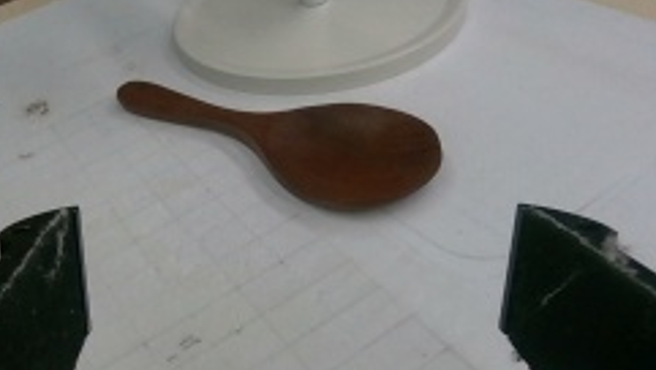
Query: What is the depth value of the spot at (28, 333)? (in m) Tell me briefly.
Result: 0.074 m.
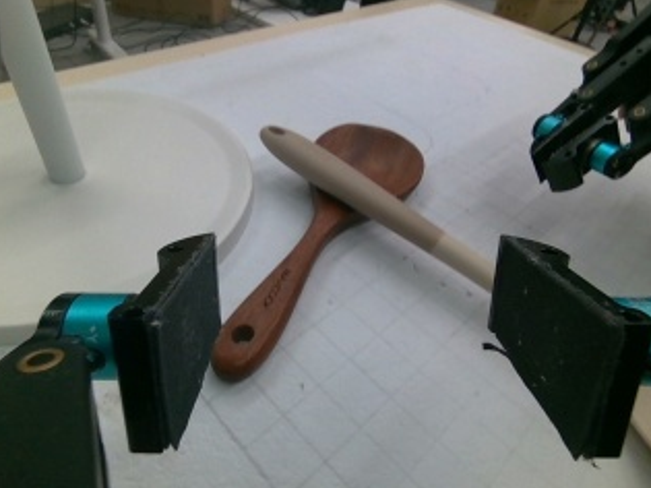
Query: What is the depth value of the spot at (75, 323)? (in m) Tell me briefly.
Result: 0.075 m.
